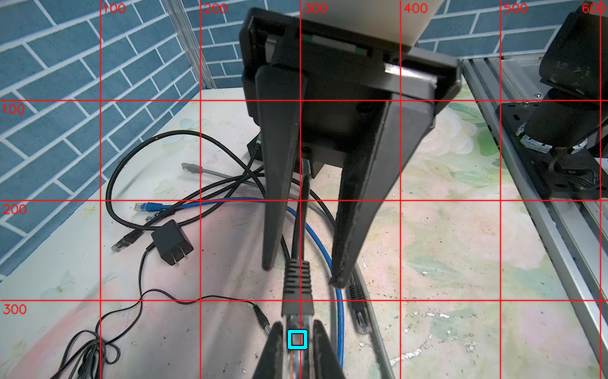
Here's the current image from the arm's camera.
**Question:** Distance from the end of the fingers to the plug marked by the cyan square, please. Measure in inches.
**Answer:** My estimate: 0.7 inches.

